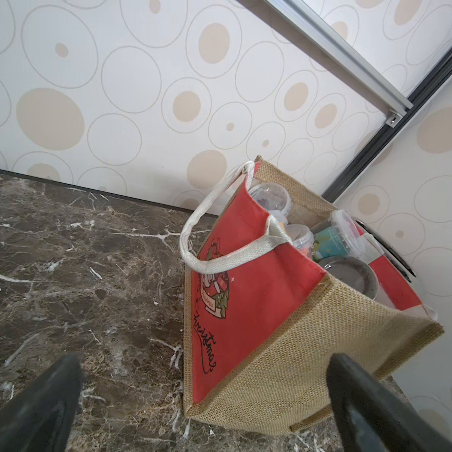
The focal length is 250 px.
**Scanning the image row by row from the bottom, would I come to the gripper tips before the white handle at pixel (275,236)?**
yes

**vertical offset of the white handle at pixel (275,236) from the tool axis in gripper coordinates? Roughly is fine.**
3 cm down

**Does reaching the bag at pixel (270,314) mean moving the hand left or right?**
right

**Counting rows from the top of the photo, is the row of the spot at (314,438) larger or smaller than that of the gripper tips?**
larger

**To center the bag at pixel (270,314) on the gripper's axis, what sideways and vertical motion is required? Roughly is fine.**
7 cm right, 10 cm down

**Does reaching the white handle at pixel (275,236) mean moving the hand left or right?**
right

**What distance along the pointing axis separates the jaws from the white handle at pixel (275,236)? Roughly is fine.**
15 cm

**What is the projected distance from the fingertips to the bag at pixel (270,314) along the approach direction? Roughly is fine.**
13 cm

